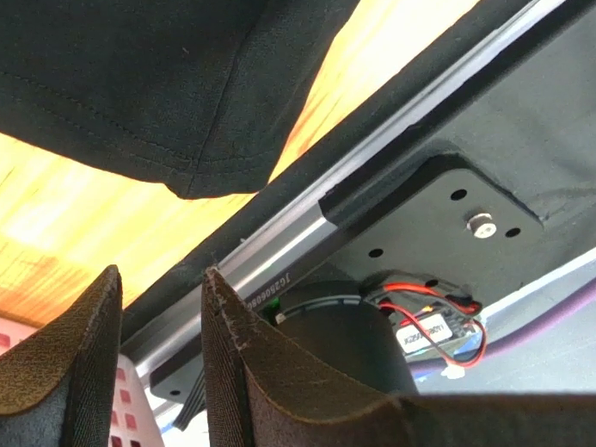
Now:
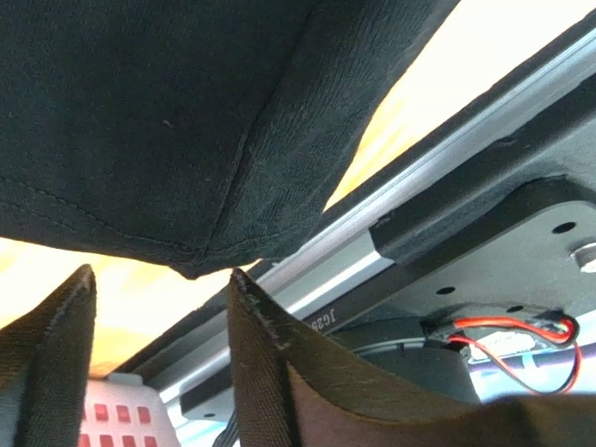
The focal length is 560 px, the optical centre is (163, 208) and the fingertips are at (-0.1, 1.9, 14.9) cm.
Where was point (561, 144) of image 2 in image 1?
[451, 124]
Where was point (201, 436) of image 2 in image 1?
[166, 417]
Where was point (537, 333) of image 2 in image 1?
[448, 303]
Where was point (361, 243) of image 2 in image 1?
[312, 212]
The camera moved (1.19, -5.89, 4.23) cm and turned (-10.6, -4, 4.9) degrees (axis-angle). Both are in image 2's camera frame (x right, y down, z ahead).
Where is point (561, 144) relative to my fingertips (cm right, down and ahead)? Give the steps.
Match in image 1: (451, 124)
Lens distortion: small
Corrected for the turn = (451, 124) rotated by (10.6, 4, -4.9) degrees = (506, -21)
Parallax in y = -21 - 144 = -165 px
Pixels from centre = -21 - 208 = -229 px
Depth = (focal length × move down - pixels from centre × move ahead) / parallax = (560 × (-5.89) - (-229) × 4.23) / (-165) = (-3298.4 - (-968.67)) / (-165) = -2329.73 / (-165) = 14.1 cm
Right of the camera ≈ 10.2 cm
Down from the camera ≈ -1.6 cm
Offset = (right, down, depth) - fingertips = (10.2, -1.6, 14.1) - (-0.1, 1.9, 14.9) = (10.3, -3.5, -0.8) cm
Between the fingers? no
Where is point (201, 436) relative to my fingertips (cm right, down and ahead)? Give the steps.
Match in image 1: (166, 417)
Lens distortion: small
Corrected for the turn = (166, 417) rotated by (10.6, 4, -4.9) degrees = (217, 303)
Parallax in y = 303 - 436 = -133 px
Pixels from centre = 303 - 208 = 95 px
Depth = (focal length × move down - pixels from centre × move ahead) / parallax = (560 × (-5.89) - 95 × 4.23) / (-133) = (-3298.4 - 401.85) / (-133) = -3700.25 / (-133) = 27.8 cm
Right of the camera = (x - centre x) × depth / focal length = (201 - 163) × 27.8 / 560 = 1.9 cm
Down from the camera = (y - centre y) × depth / focal length = (436 - 208) × 27.8 / 560 = 11.3 cm
Offset = (right, down, depth) - fingertips = (1.9, 11.3, 27.8) - (-0.1, 1.9, 14.9) = (2.0, 9.4, 12.9) cm
Between the fingers? no
